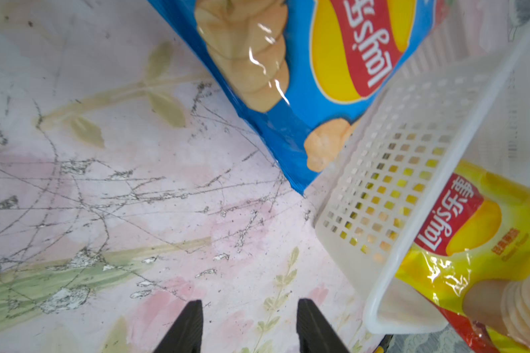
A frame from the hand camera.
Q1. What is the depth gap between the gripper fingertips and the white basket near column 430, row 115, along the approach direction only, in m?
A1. About 0.138 metres

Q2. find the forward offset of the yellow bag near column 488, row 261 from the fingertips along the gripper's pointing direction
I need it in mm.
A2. About 93 millimetres

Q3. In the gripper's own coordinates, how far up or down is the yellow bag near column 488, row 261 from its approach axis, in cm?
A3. 6.4 centimetres down

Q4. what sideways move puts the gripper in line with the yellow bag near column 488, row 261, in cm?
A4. 22.1 centimetres right

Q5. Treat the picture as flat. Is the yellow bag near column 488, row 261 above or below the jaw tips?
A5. Above

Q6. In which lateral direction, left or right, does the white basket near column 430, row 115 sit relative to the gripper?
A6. Right

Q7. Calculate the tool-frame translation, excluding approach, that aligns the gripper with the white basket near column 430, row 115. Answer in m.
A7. 0.158 metres right, 0.051 metres up

